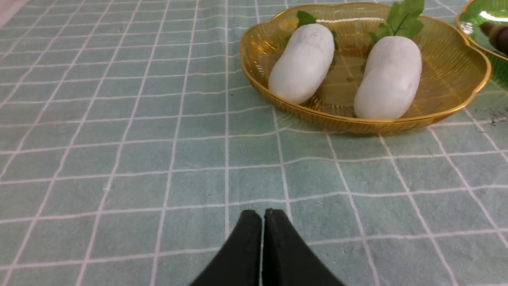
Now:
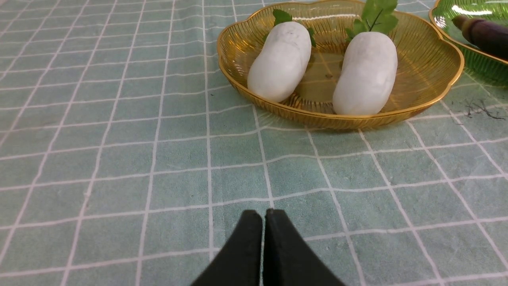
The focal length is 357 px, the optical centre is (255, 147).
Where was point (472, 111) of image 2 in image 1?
[496, 119]
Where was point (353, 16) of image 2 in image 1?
[377, 19]
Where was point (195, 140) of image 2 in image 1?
[214, 140]
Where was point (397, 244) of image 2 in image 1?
[415, 252]
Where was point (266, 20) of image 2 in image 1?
[290, 21]
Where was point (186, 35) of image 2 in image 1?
[208, 35]
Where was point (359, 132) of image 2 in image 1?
[380, 136]
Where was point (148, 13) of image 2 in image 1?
[172, 12]
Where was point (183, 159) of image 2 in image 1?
[202, 158]
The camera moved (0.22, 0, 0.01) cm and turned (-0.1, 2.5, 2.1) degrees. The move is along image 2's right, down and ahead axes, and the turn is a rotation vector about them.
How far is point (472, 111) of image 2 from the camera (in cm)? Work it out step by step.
Match in image 1: (496, 119)
Lens distortion: small
With the camera's turn undone = (496, 119) rotated by (0.1, -2.5, -2.1) degrees = (473, 111)
Parallax in x = 473 − 472 = 1 px, too small to triangulate
Estimated depth ≈ 34.6 cm
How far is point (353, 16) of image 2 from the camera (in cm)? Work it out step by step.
Match in image 1: (377, 19)
Lens distortion: small
With the camera's turn undone = (377, 19) rotated by (0.1, -2.5, -2.1) degrees = (355, 16)
Parallax in x = 355 − 353 = 2 px, too small to triangulate
Estimated depth ≈ 44.1 cm
